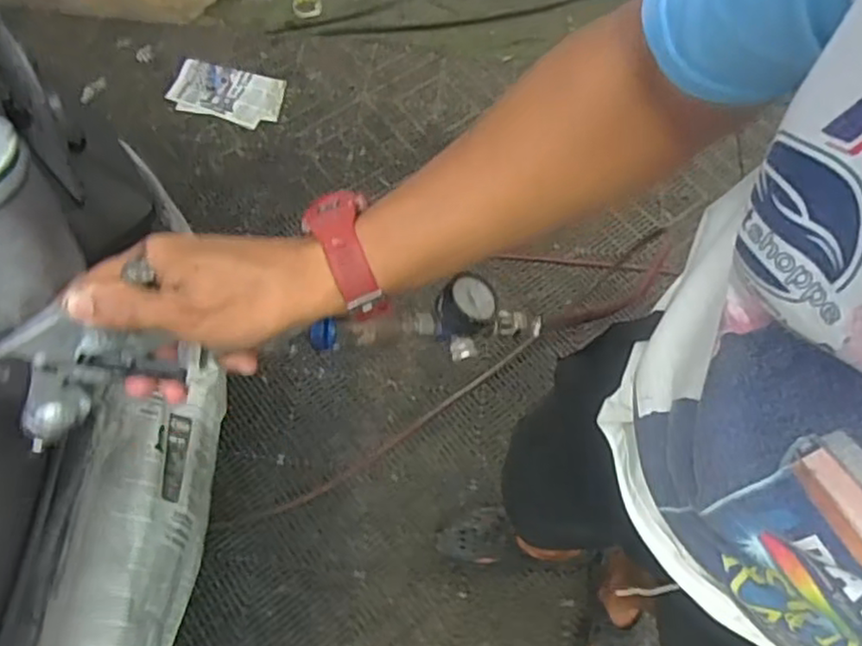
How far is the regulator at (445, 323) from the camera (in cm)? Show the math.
Edges: (308, 339), (540, 318)
True size ~ 16.6 cm
Size in pixels = sqrt((540 - 308)**2 + (339 - 318)**2) = 233 px
Focal length ~ 680 px
Depth = focal length * true size / size in pixels = 680 * 16.6 / 233 = 48.4 cm
